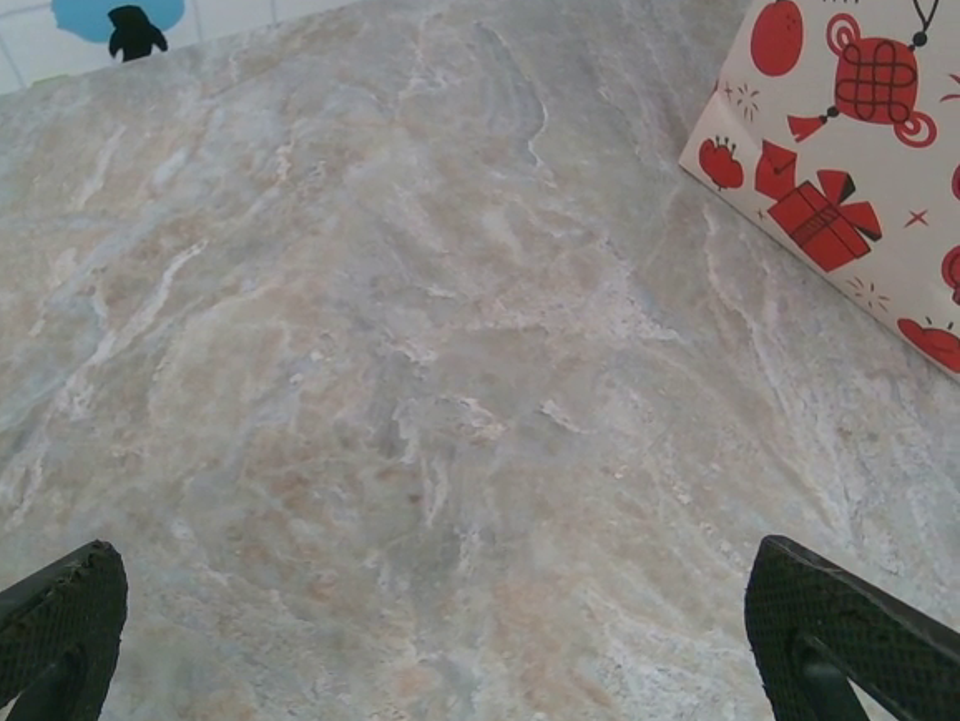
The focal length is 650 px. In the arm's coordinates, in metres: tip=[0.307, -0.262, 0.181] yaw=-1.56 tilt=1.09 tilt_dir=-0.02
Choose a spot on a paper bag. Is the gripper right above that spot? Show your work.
Paper bag: pixel (829, 127)
Where the gripper would land: (409, 713)
Gap right in the image ≈ 0.186 m
Gap up in the image ≈ 0.225 m
Image right, in the arm's axes = (cos(yaw), sin(yaw)) = (cos(-1.56), sin(-1.56)) = (0.011, -1.000)
Image up, in the arm's axes = (-sin(yaw), cos(yaw)) = (1.000, 0.011)
Move = gap right × image right + gap up × image up = 0.186 × (0.011, -1.000) + 0.225 × (1.000, 0.011) = (0.227, -0.184) m
Goal = tip + move = (0.307, -0.262) + (0.227, -0.184) = (0.534, -0.446) m
Length of the move = √(0.227² + (-0.184)²) = 0.292 m
Lined up (within 0.02 m)? 0.292 ≥ 0.02, so no
